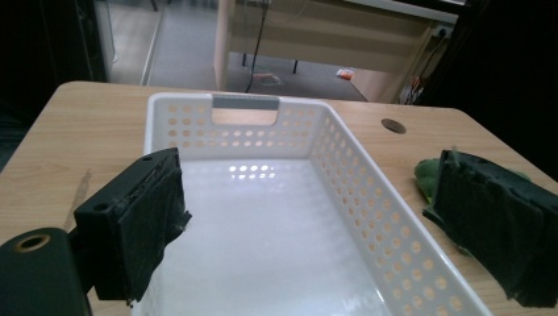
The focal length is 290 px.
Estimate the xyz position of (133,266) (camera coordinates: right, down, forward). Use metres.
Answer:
(-0.034, 0.025, 0.066)

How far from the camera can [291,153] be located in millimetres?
388

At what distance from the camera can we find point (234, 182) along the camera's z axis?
1.099 feet

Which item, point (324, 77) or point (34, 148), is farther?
point (324, 77)

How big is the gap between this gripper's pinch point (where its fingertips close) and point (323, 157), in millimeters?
255

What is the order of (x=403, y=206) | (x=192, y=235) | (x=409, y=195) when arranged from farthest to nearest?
(x=409, y=195) → (x=192, y=235) → (x=403, y=206)

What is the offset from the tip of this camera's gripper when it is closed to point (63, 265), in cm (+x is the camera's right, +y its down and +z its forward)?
(-4.9, 1.2, -6.2)

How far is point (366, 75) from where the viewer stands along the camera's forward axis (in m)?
2.215

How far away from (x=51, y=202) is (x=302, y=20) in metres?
1.473

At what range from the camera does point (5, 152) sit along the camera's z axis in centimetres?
110.8

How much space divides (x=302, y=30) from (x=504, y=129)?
104.0 cm

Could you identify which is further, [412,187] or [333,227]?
[412,187]

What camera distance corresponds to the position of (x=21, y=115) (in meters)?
1.096

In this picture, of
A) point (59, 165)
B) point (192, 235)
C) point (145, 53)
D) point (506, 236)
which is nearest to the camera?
point (506, 236)

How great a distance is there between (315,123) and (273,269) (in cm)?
19.0

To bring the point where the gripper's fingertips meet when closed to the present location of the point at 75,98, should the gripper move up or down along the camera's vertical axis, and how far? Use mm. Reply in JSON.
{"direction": "up", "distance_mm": 91}

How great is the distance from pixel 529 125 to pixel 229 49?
4.475 ft

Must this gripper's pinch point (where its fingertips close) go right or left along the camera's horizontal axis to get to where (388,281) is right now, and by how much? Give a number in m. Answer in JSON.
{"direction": "right", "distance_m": 0.089}

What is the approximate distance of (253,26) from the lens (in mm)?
1464

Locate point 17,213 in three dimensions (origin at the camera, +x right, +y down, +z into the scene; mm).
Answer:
(-231, 49, 251)

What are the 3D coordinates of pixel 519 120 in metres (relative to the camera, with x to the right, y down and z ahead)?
(0.919, -0.145, 1.085)

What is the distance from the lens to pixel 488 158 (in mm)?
523

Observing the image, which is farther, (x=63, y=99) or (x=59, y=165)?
(x=63, y=99)

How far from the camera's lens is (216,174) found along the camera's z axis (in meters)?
0.339

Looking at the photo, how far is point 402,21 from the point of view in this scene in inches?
62.42

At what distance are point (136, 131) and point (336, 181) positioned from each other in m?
0.263

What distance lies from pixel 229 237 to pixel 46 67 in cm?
121.2
